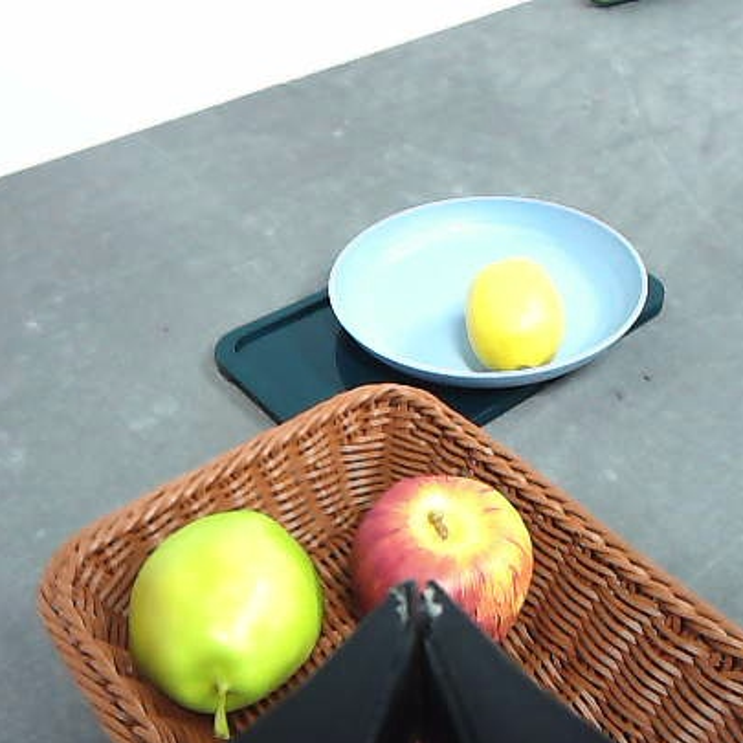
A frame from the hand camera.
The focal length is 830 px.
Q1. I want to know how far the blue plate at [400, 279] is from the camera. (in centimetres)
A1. 57.2 centimetres.

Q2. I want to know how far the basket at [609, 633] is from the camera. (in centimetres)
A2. 33.5 centimetres.

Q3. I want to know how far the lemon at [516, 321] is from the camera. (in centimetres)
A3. 46.4 centimetres.

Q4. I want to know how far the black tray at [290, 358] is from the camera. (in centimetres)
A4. 52.4 centimetres.

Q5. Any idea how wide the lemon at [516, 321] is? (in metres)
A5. 0.057 metres.

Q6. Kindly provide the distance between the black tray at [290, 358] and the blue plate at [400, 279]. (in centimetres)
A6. 10.2 centimetres.

